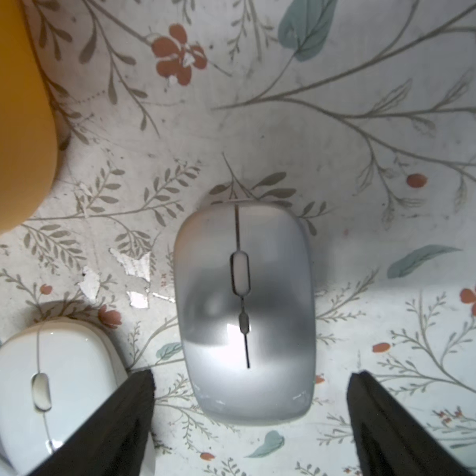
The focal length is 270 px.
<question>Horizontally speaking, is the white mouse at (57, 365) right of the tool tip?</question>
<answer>no</answer>
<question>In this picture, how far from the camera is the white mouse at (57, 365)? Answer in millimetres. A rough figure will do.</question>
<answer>about 124 millimeters</answer>
